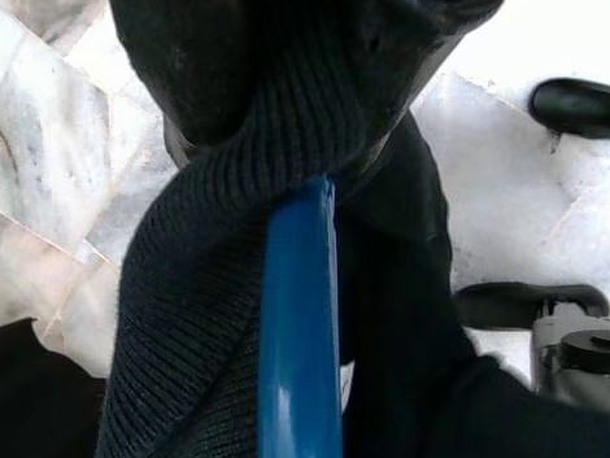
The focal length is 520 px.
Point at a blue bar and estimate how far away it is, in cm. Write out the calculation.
Position in the image: (300, 419)
Opposite edges: (259, 352), (338, 350)
Size in the image = √((338 - 259)² + (352 - 350)²) = 79 px
Physical size ≈ 1.0 cm
Depth = focal length · physical size / size in the image = 520 · 1.0 / 79 = 6.6 cm
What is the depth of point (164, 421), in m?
0.083
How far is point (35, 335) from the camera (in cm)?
97.9
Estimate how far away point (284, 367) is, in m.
0.067
